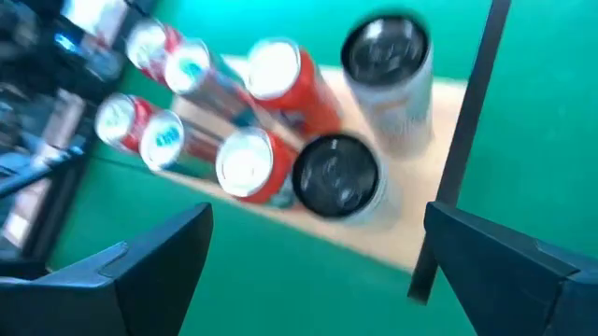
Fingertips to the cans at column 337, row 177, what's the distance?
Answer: 6.9 centimeters
